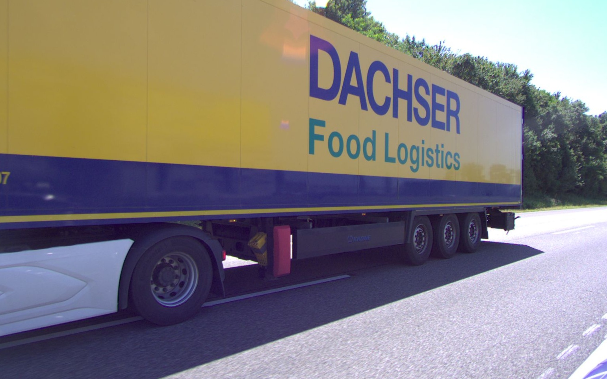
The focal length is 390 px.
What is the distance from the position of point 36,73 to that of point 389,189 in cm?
556

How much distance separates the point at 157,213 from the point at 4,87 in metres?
1.73

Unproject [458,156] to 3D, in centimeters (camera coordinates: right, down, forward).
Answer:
(347, -73, 914)

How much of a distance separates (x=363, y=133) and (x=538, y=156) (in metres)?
46.7

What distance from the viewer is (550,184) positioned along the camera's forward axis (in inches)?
2031

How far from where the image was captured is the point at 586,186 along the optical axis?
61.8 metres

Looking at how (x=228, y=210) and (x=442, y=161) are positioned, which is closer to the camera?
(x=228, y=210)

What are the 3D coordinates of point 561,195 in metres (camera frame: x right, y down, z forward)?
(32.66, 0.73, 52.35)

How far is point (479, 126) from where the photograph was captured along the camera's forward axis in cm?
993

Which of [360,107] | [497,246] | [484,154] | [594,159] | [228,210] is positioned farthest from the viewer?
[594,159]

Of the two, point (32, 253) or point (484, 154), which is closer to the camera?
point (32, 253)

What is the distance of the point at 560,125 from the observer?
181ft

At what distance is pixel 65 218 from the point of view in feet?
11.0

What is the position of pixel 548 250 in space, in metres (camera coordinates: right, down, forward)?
(6.21, 1.51, 10.48)

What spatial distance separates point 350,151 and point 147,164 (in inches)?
134

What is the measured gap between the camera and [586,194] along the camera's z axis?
6133cm

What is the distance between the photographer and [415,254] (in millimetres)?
8149

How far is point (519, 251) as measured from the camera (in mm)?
10212

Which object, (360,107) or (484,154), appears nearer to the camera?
(360,107)

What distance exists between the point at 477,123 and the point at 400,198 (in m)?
3.83

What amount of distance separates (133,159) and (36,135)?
94 cm

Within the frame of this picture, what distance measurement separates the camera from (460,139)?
918 centimetres

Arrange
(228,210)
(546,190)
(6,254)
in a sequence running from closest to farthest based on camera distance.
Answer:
(6,254) → (228,210) → (546,190)
